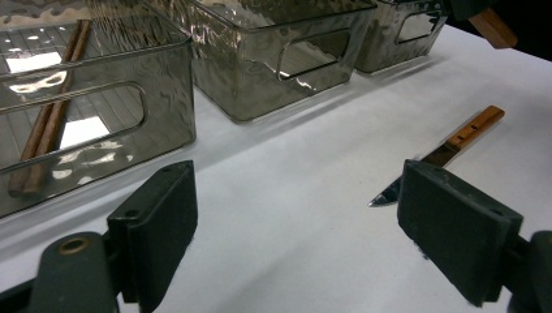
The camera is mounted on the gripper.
**Find which of pixel (x=163, y=89) and pixel (x=339, y=29) lies farther from the camera. Answer in a sentence.**
I'd go with pixel (x=339, y=29).

**Depth of pixel (x=443, y=230) from the viewer? Answer in a sentence.**
Pixel (x=443, y=230) sits about 0.079 metres away.

**is pixel (x=395, y=271) behind pixel (x=313, y=94) depth-wise
Reply YES or NO.**
NO.

**Estimate depth: pixel (x=91, y=188). Tell me briefly.**
Maybe 0.170 metres.

**how far is pixel (x=91, y=188) from pixel (x=339, y=29) in real life
Tell me briefly.**
Roughly 0.215 metres in a straight line.

**How far apart are pixel (x=163, y=89) and pixel (x=443, y=230) in real space, point to point? Tell me briefly.**
About 0.152 metres.

